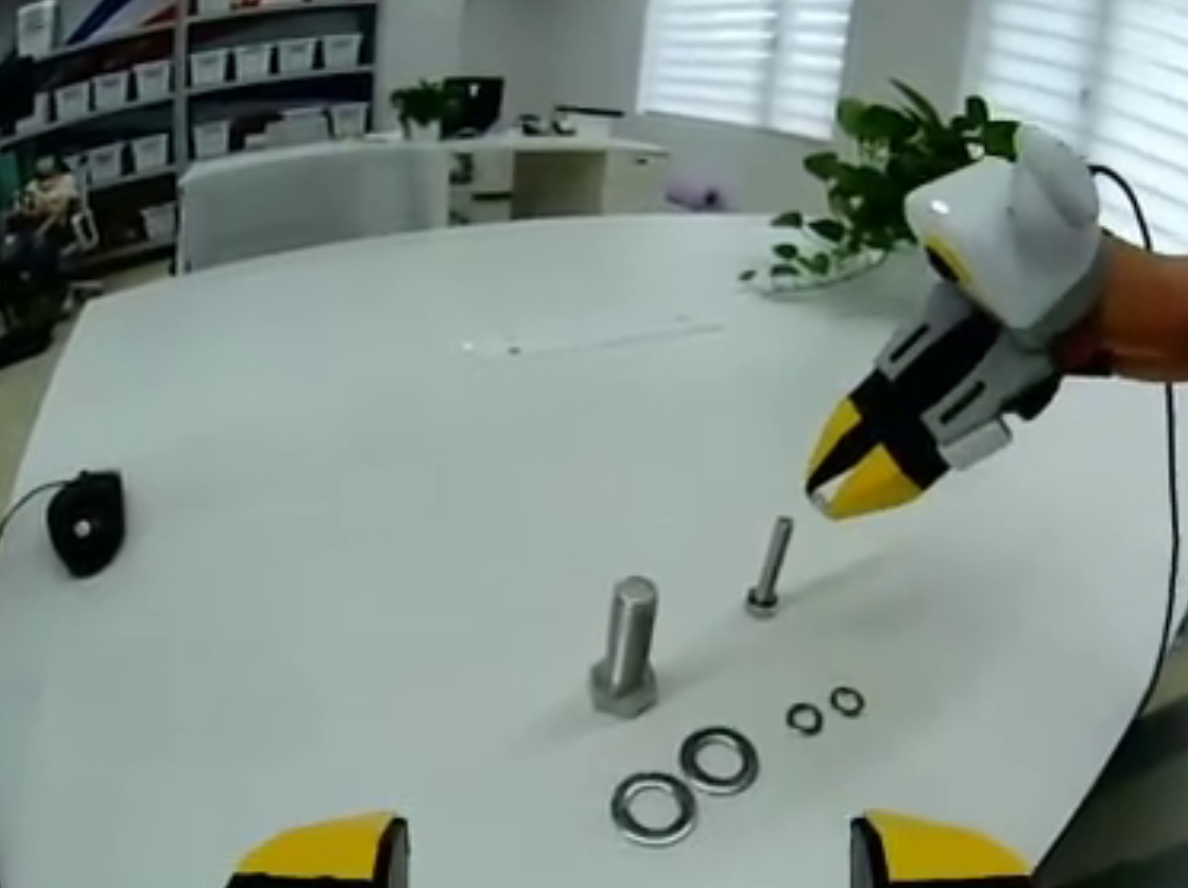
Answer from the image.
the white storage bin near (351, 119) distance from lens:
344.4 cm.
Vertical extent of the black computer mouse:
3.4 cm.
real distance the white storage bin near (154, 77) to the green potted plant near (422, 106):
204.3 cm.
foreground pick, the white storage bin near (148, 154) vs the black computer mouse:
The black computer mouse.
